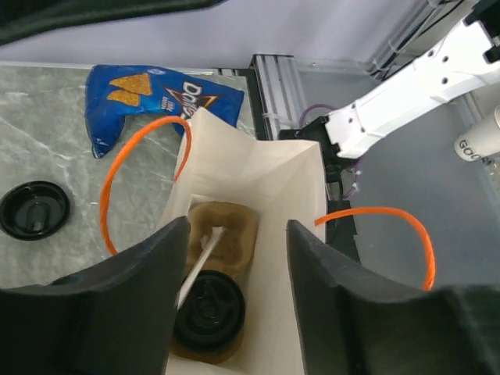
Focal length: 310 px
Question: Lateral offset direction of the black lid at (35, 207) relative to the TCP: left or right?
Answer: The black lid at (35, 207)? left.

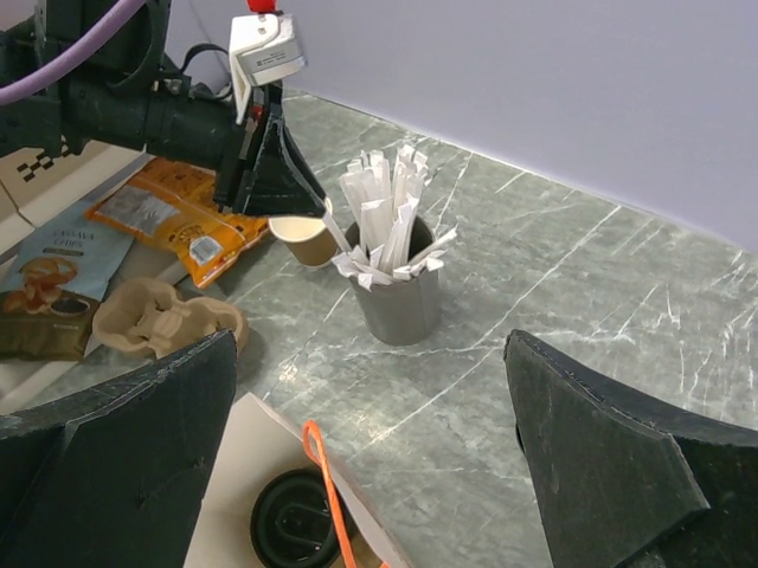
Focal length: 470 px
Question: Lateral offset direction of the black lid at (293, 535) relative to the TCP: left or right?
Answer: The black lid at (293, 535)? left.

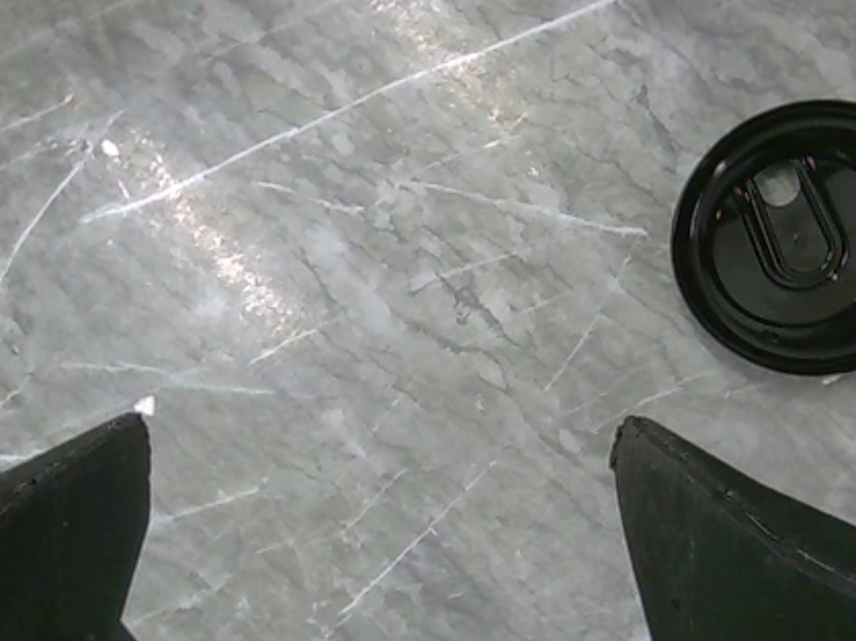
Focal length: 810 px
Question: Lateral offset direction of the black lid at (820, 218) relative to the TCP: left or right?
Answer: The black lid at (820, 218)? right.

